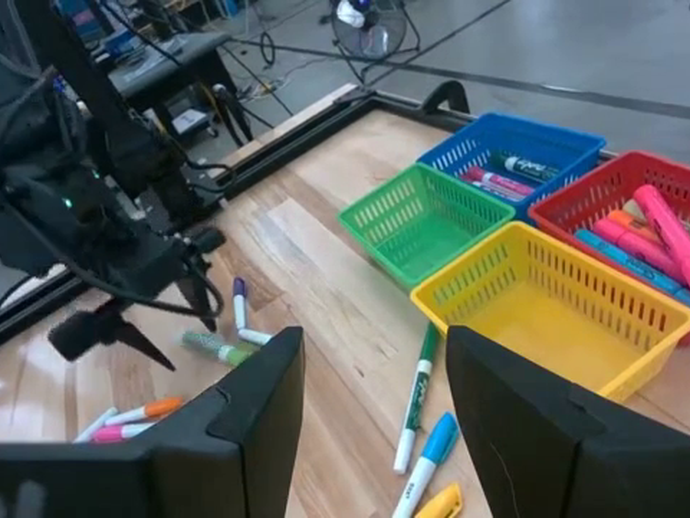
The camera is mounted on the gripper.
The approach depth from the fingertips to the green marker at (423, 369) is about 22.0 centimetres.
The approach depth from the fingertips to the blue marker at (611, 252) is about 25.5 centimetres.
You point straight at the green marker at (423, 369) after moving 6.3 centimetres to the right and 15.4 centimetres down.
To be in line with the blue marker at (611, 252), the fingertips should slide 21.5 centimetres to the right.
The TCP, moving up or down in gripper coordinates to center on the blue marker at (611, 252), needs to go 6.8 centimetres down.
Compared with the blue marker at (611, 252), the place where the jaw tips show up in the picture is lower.
